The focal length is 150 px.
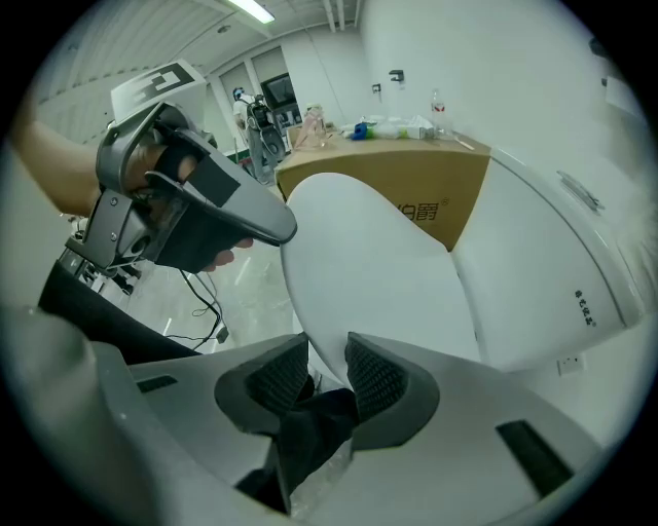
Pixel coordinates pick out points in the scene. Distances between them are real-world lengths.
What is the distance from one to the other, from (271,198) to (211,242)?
6.0 centimetres

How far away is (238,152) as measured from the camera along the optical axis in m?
2.772

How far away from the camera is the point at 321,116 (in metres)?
0.502

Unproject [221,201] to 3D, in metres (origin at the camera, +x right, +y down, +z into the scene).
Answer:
(-0.063, -0.034, 0.077)

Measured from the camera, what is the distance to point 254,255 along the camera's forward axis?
3.930 feet

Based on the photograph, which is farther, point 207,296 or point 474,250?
point 207,296

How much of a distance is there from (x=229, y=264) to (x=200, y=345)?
2.209 ft

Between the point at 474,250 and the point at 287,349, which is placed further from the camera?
the point at 474,250

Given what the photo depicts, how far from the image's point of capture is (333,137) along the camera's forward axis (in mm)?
676

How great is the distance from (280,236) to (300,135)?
2.291ft

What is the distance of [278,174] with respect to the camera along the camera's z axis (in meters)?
0.456

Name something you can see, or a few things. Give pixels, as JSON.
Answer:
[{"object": "lid", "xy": [369, 276]}]

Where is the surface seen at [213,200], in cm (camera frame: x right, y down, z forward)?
(-6.7, -3.5, 7.4)

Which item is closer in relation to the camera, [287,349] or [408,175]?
[287,349]

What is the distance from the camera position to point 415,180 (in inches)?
16.89

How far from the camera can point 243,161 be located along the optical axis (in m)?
2.334

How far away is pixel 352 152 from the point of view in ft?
1.361

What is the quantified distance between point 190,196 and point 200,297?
136.0 cm
